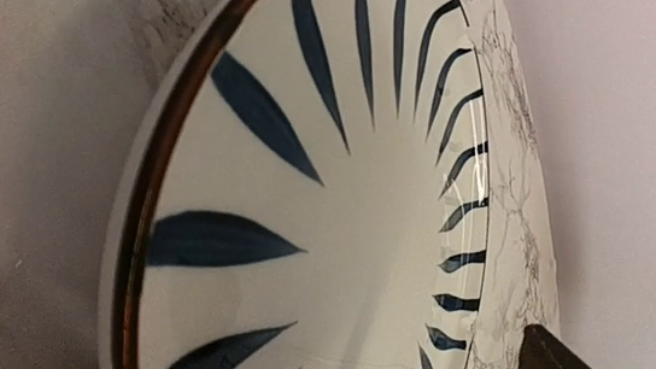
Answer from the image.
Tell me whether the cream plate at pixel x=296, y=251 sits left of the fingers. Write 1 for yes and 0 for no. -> 1
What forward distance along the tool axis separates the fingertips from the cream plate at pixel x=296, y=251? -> 0.029 metres
